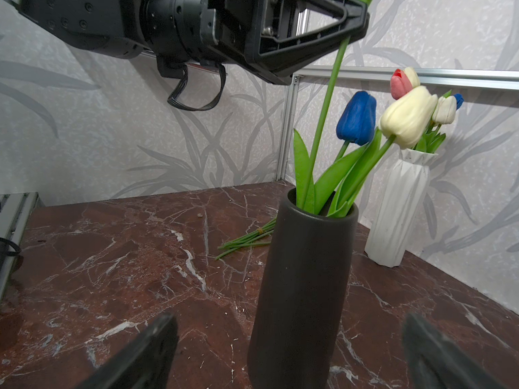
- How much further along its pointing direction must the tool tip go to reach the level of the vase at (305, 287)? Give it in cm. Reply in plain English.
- Projected onto the approach axis, the distance from the fingertips to the vase at (305, 287) comes to 8.1cm.
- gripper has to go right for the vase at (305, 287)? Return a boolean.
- True
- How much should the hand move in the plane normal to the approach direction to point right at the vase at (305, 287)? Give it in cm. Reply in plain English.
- The sideways and vertical offset from the gripper's axis to the vase at (305, 287) is 1.7cm to the right and 6.9cm down.
